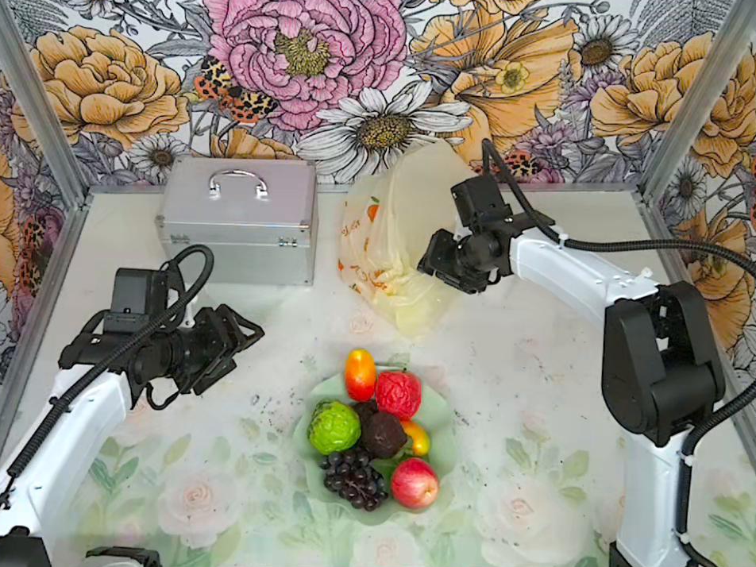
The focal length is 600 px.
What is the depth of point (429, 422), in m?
0.880
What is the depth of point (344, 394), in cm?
89.9
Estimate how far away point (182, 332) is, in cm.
73.2
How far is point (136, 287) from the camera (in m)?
0.658
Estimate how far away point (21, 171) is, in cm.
108.5
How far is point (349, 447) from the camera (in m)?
0.821
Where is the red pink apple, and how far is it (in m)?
(413, 478), 0.765 m
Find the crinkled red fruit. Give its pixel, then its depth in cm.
(398, 392), 85.1 cm
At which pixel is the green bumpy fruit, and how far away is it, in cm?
(333, 425), 80.7 cm
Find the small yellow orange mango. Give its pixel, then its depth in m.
(419, 440), 0.844 m
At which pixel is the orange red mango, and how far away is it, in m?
(360, 363), 0.870 m
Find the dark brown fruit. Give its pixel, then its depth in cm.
(383, 436), 80.4 cm
